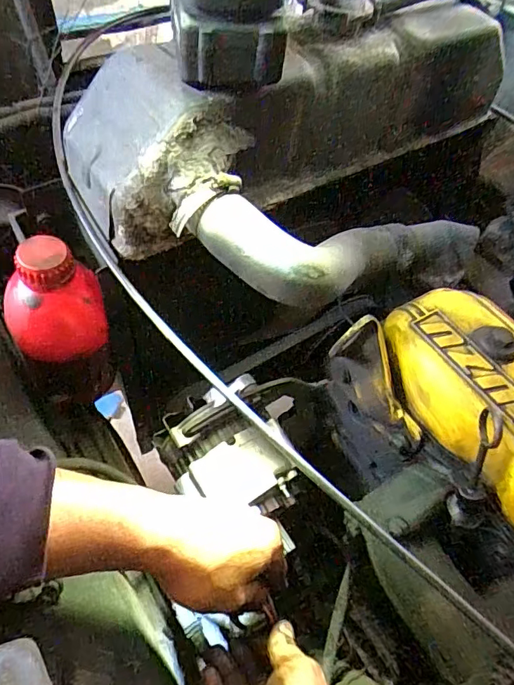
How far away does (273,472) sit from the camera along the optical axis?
0.479 m

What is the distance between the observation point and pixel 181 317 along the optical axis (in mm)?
557

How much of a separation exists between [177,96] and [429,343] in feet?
0.932

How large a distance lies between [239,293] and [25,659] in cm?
38.9

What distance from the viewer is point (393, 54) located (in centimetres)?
44.1

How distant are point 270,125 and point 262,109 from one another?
0.023 meters

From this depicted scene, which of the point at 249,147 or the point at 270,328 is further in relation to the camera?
the point at 270,328

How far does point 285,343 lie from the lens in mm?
588

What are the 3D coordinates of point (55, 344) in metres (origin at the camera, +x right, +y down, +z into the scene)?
(-0.193, 0.002, 0.467)

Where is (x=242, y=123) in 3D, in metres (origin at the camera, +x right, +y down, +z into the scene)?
(-0.012, -0.176, 0.391)

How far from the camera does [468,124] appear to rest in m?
0.587

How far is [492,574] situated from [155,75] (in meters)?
0.489

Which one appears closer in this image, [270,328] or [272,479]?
[272,479]

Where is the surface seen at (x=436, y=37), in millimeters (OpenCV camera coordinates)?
(176, -299, 478)

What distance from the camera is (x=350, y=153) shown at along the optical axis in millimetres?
490

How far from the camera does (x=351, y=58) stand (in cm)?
42.7

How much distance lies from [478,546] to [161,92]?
44.7 centimetres

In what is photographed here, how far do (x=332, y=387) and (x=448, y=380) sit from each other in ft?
0.525

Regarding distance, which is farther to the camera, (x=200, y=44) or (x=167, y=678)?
(x=167, y=678)

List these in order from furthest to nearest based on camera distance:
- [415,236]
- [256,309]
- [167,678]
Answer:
1. [256,309]
2. [415,236]
3. [167,678]

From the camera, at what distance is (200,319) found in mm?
564

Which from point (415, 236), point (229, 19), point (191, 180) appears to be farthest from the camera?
point (415, 236)

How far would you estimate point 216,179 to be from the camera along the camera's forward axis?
14.52 inches
